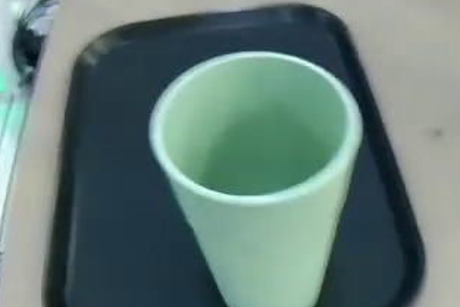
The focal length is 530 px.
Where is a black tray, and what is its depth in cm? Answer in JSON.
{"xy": [128, 291], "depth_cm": 35.4}
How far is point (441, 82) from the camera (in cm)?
44.8
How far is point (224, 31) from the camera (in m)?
0.490
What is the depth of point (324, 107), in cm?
23.9
